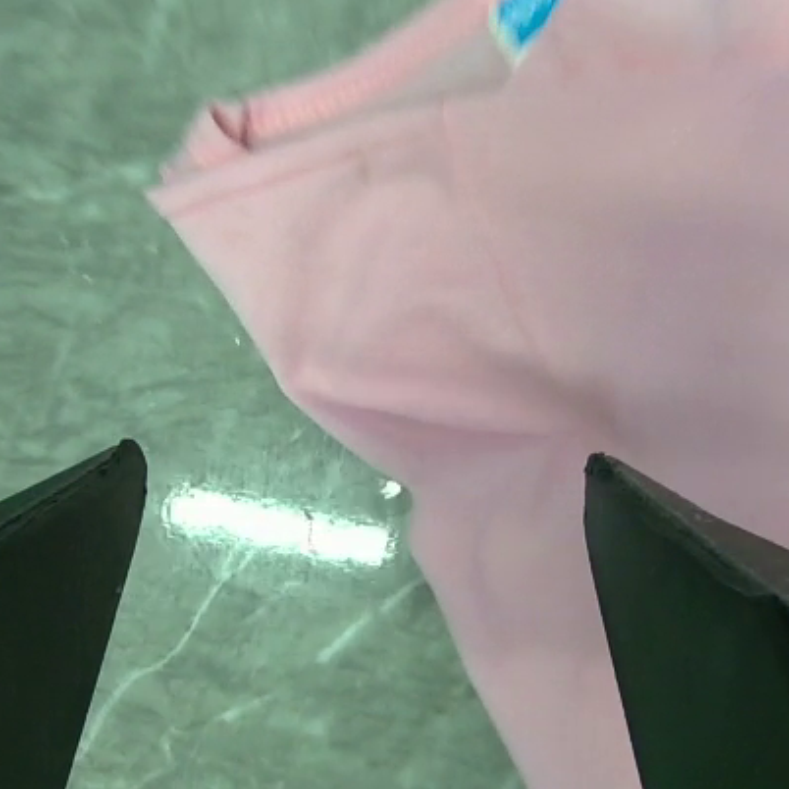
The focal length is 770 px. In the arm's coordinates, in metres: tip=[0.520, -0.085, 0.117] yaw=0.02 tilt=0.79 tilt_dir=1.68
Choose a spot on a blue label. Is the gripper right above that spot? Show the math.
Blue label: at (526, 8)
Where the gripper would land: (403, 403)
Offset right in the picture: about 0.035 m
Offset up in the picture: about 0.119 m
Picture right, in the arm's axes = (cos(yaw), sin(yaw)) = (cos(0.02), sin(0.02)) = (1.000, 0.020)
Picture up, in the arm's axes = (-sin(yaw), cos(yaw)) = (-0.020, 1.000)
Move = offset right * picture right + offset up * picture up = 0.035 * (1.000, 0.020) + 0.119 * (-0.020, 1.000) = (0.033, 0.120) m
Target = tip + move = (0.520, -0.085) + (0.033, 0.120) = (0.553, 0.035) m
Distance to move = sqrt(0.033^2 + 0.120^2) = 0.124 m
Lined up (within 0.02 m)? 0.124 >= 0.02, so no
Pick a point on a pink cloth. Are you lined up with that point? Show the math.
Pink cloth: at (705, 246)
Where the gripper would land: (403, 403)
Offset right in the picture: about 0.091 m
Offset up in the picture: about 0.050 m
Picture right, in the arm's axes = (cos(yaw), sin(yaw)) = (cos(0.02), sin(0.02)) = (1.000, 0.020)
Picture up, in the arm's axes = (-sin(yaw), cos(yaw)) = (-0.020, 1.000)
Move = offset right * picture right + offset up * picture up = 0.091 * (1.000, 0.020) + 0.050 * (-0.020, 1.000) = (0.090, 0.052) m
Target = tip + move = (0.520, -0.085) + (0.090, 0.052) = (0.610, -0.033) m
Distance to move = sqrt(0.090^2 + 0.052^2) = 0.104 m
Lined up (within 0.02 m)? 0.104 >= 0.02, so no
